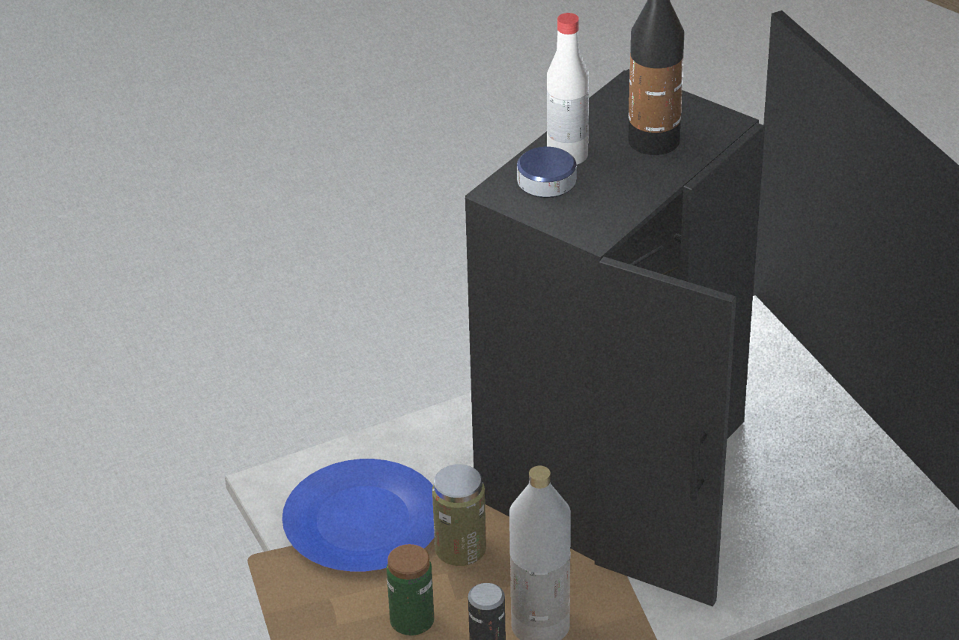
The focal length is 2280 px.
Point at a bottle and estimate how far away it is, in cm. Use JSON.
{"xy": [568, 92], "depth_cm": 322.7}
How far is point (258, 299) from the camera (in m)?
5.353
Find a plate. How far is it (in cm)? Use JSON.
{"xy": [359, 513], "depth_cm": 360.4}
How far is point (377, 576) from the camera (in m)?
3.503
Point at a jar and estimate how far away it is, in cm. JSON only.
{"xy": [459, 515], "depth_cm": 343.9}
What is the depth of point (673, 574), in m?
3.435
